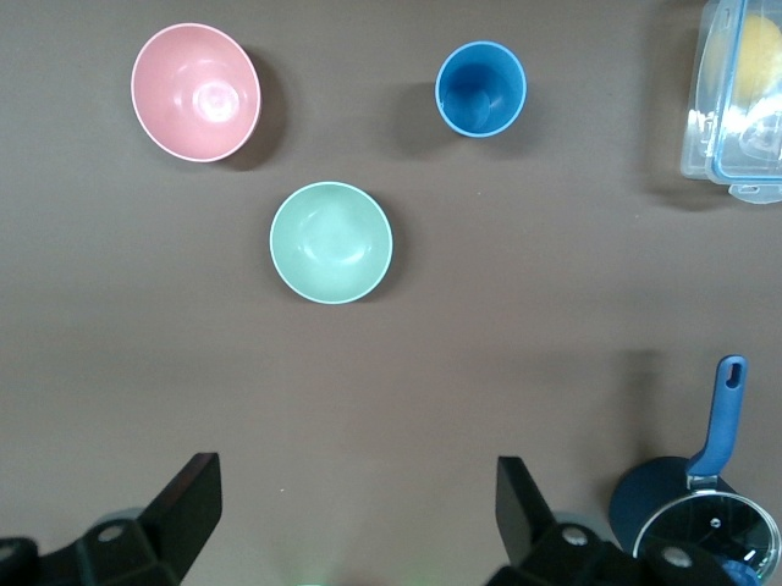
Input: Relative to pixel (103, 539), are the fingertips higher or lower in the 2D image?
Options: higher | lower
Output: higher
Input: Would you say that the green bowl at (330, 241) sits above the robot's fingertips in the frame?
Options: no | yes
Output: yes
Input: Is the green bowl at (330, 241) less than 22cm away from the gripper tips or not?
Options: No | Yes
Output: No
